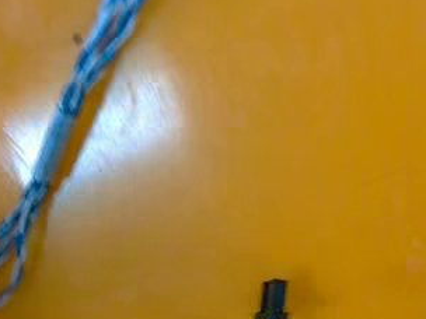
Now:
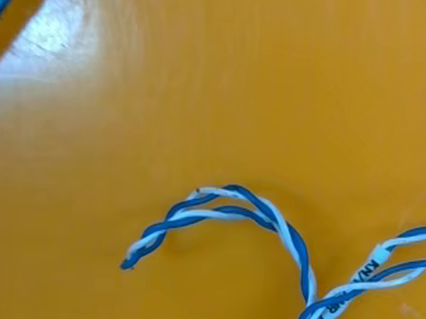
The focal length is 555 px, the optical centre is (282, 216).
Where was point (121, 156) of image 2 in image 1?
[177, 191]
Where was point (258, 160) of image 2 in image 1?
[273, 171]
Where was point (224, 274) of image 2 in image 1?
[269, 264]
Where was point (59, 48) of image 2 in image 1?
[121, 128]
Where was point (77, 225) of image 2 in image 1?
[158, 249]
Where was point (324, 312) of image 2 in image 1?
moved
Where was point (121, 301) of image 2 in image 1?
[199, 300]
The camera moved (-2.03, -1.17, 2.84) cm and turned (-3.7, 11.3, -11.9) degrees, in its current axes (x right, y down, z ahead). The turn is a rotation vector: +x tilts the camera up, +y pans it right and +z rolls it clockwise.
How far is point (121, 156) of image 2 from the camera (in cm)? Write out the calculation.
Same point in image 1: (177, 191)
Lens distortion: small
Without the rotation = (177, 191) rotated by (3.7, -11.3, 11.9) degrees = (69, 118)
Parallax in x = 69 - 121 = -52 px
Pixels from centre = 69 - 282 = -213 px
Depth = (focal length * move right - pixels from centre * move ahead) / parallax = (555 * (-2.03) - (-213) * 2.84) / (-52) = (-1126.65 - (-604.92)) / (-52) = -521.73 / (-52) = 10.0 cm
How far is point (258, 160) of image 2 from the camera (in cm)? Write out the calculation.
Same point in image 1: (273, 171)
Lens distortion: small
Without the rotation = (273, 171) rotated by (3.7, -11.3, 11.9) degrees = (176, 121)
Parallax in x = 176 - 258 = -82 px
Pixels from centre = 176 - 282 = -106 px
Depth = (focal length * move right - pixels from centre * move ahead) / parallax = (555 * (-2.03) - (-106) * 2.84) / (-82) = (-1126.65 - (-301.04)) / (-82) = -825.61 / (-82) = 10.1 cm
